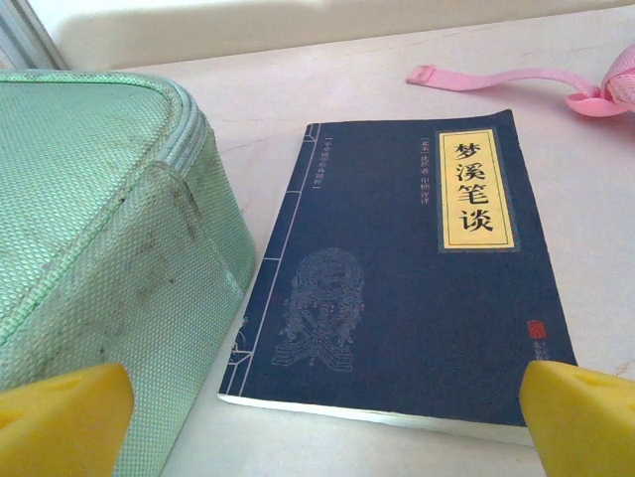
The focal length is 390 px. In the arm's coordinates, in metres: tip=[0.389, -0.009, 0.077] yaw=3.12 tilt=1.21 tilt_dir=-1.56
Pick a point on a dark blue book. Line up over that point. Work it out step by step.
Dark blue book: pixel (404, 305)
Spot straight below the gripper: (342, 457)
Error right in the image ≈ 0.029 m
Error up in the image ≈ 0.053 m
Image right, in the arm's axes = (cos(yaw), sin(yaw)) = (cos(3.12), sin(3.12)) = (-1.000, 0.022)
Image up, in the arm's axes = (-sin(yaw), cos(yaw)) = (-0.022, -1.000)
Move = error right × image right + error up × image up = 0.029 × (-1.000, 0.022) + 0.053 × (-0.022, -1.000) = (-0.030, -0.052) m
Goal = tip + move = (0.389, -0.009) + (-0.030, -0.052) = (0.359, -0.061) m
Distance to move = √((-0.030)² + (-0.052)²) = 0.060 m
Lined up before moving (within 0.02 m)? 0.060 ≥ 0.02, so no
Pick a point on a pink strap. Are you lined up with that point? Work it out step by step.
Pink strap: pixel (611, 99)
Spot straight below the gripper: (342, 457)
Error right in the image ≈ 0.167 m
Error up in the image ≈ 0.176 m
Image right, in the arm's axes = (cos(yaw), sin(yaw)) = (cos(3.12), sin(3.12)) = (-1.000, 0.022)
Image up, in the arm's axes = (-sin(yaw), cos(yaw)) = (-0.022, -1.000)
Move = error right × image right + error up × image up = 0.167 × (-1.000, 0.022) + 0.176 × (-0.022, -1.000) = (-0.171, -0.172) m
Goal = tip + move = (0.389, -0.009) + (-0.171, -0.172) = (0.218, -0.181) m
Distance to move = √((-0.171)² + (-0.172)²) = 0.243 m
Lined up (within 0.02 m)? 0.243 ≥ 0.02, so no
